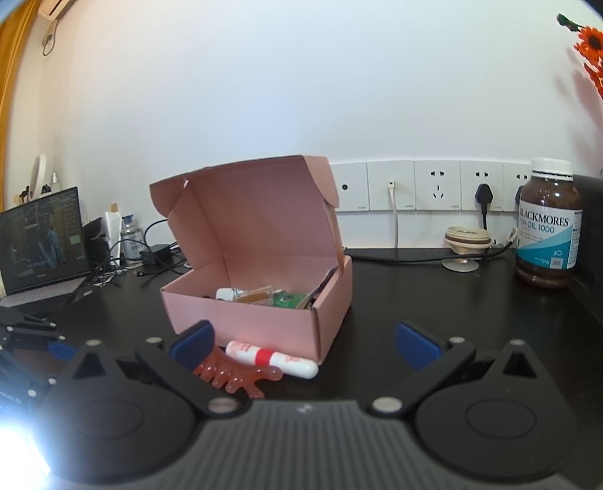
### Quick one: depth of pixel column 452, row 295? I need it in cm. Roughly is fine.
30 cm

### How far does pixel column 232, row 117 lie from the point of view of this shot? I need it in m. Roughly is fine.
0.53 m

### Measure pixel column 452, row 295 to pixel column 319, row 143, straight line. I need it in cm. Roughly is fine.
36 cm

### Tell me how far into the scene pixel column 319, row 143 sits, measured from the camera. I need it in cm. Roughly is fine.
49 cm

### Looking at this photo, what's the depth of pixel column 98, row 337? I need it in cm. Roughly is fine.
28 cm

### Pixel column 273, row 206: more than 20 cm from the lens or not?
yes

